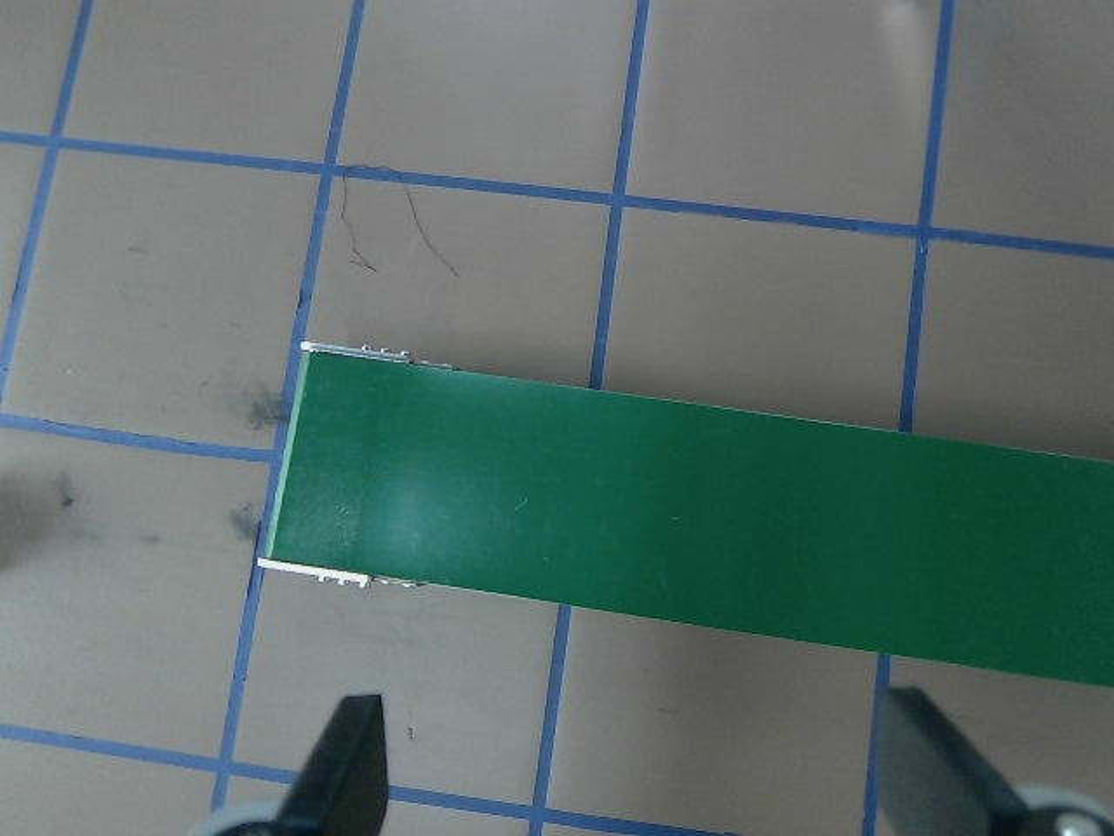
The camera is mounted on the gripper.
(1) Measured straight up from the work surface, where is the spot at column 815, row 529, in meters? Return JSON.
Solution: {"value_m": 0.07}
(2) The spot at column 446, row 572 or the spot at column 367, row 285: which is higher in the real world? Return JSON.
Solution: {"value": "spot at column 446, row 572"}
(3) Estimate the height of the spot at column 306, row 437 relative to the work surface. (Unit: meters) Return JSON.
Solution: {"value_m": 0.07}
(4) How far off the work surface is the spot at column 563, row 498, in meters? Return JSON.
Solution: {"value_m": 0.07}
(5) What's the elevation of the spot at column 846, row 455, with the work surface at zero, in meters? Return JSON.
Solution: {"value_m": 0.07}
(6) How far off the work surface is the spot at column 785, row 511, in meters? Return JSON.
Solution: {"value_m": 0.07}
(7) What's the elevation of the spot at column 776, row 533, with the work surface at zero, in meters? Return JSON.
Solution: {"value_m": 0.07}
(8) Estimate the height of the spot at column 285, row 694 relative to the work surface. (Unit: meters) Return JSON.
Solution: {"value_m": 0.00}
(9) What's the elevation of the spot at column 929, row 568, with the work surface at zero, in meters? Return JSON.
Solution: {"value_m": 0.07}
